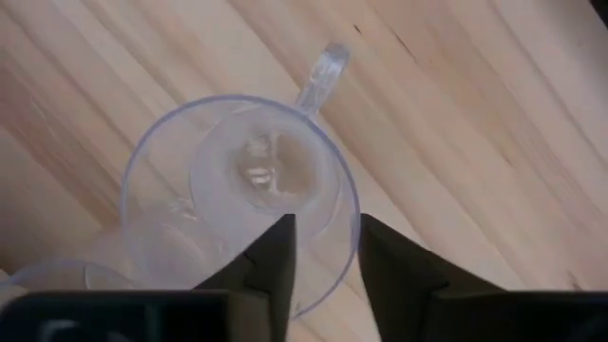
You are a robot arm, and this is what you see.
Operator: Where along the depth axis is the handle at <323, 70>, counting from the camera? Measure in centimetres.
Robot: 16.2 cm
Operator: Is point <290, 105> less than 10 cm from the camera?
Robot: No
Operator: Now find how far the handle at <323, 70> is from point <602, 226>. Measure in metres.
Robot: 0.179 m
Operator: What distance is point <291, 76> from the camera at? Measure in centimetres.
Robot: 16.4 cm
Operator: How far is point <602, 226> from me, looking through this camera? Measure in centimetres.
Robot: 17.1 cm
